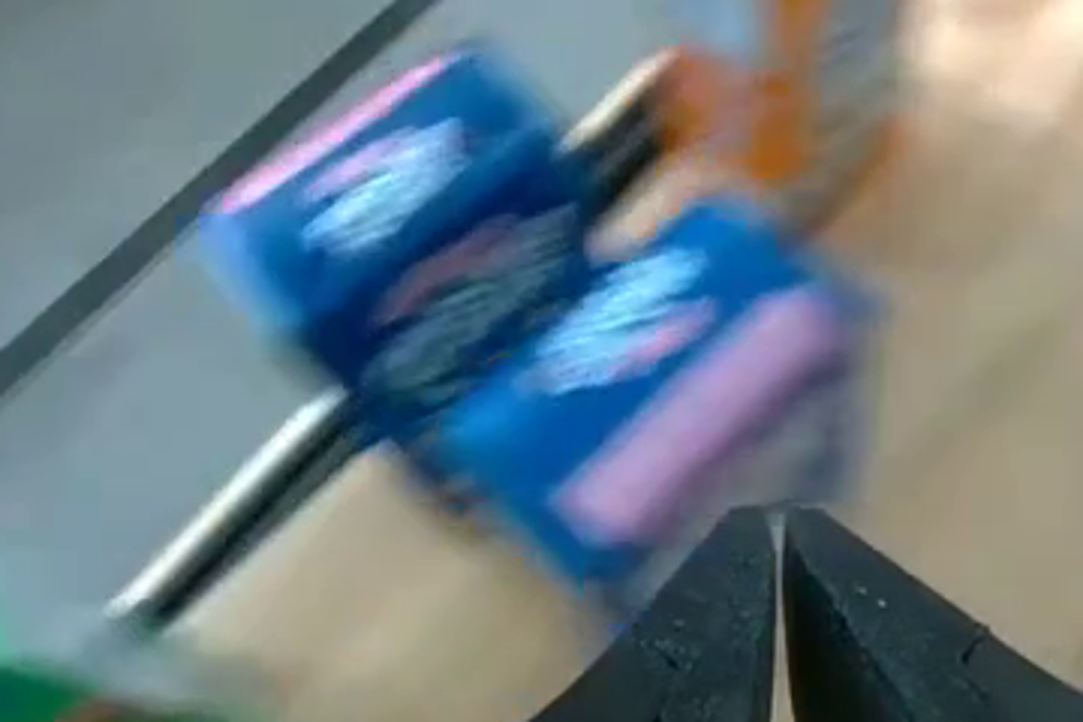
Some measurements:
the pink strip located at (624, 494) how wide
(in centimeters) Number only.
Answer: 1.4
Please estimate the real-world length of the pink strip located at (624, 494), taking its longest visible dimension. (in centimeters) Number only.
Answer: 5.7
